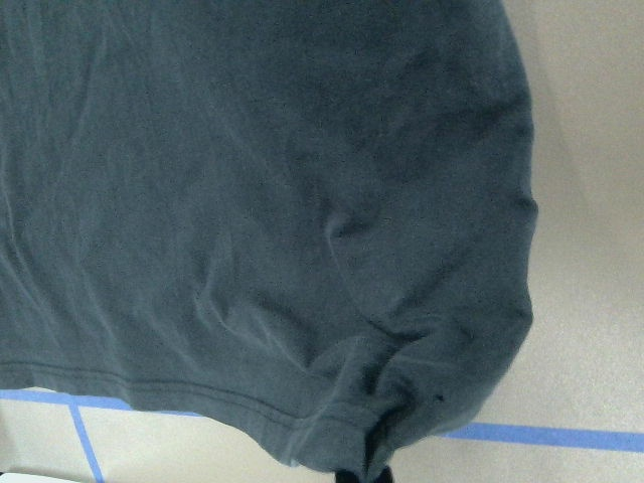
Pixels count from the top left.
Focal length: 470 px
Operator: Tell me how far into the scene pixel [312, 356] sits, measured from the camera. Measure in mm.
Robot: About 237 millimeters.
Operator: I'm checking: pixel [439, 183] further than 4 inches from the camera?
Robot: yes
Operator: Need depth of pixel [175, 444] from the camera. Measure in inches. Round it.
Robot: About 13 inches.
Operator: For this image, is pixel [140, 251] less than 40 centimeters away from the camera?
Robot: yes
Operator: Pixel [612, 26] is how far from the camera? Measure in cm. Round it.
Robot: 17 centimeters from the camera.
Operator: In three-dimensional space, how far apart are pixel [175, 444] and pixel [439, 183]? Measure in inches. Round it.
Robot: About 10 inches.
